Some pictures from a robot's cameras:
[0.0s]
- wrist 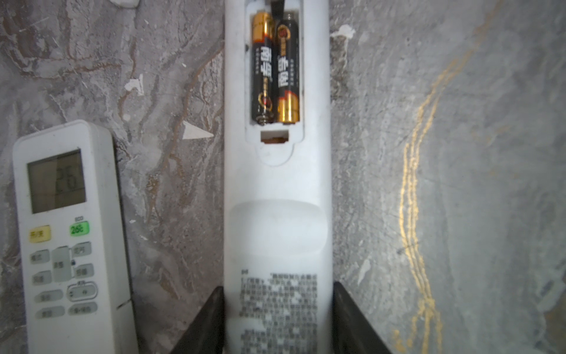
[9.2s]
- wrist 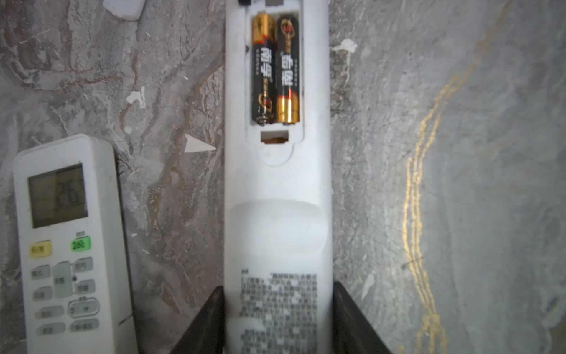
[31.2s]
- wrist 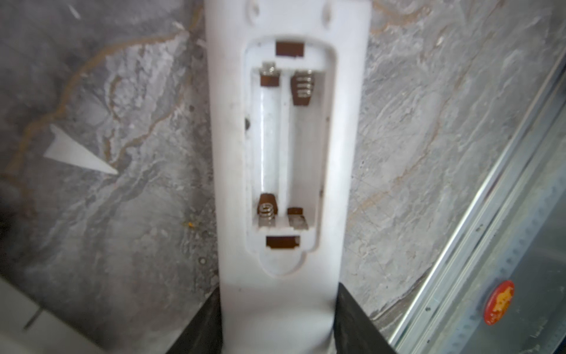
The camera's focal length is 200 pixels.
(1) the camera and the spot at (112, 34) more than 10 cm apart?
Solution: No.
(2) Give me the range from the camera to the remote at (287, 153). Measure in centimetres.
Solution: 7.0
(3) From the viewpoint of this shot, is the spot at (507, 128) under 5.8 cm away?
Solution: No.
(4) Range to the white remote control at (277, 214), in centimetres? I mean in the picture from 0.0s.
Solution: 8.2
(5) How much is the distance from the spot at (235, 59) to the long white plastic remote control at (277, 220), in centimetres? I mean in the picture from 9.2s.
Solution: 6.9
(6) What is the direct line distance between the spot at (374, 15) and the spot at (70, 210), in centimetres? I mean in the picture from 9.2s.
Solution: 18.4
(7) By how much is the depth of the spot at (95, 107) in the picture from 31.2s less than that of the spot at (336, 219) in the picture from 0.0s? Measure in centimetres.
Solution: 3.5
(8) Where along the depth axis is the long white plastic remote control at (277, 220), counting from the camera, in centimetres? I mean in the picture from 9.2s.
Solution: 8.2
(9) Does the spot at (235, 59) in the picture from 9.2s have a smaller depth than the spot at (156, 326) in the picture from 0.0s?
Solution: Yes.
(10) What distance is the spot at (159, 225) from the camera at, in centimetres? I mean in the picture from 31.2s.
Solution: 7.8
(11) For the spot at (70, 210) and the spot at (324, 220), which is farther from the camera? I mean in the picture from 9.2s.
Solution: spot at (70, 210)
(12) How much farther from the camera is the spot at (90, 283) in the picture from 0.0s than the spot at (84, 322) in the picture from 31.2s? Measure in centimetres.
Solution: 2.3
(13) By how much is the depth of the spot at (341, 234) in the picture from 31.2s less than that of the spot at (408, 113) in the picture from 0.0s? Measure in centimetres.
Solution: 2.3
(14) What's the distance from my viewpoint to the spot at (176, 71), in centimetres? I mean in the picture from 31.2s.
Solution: 6.8
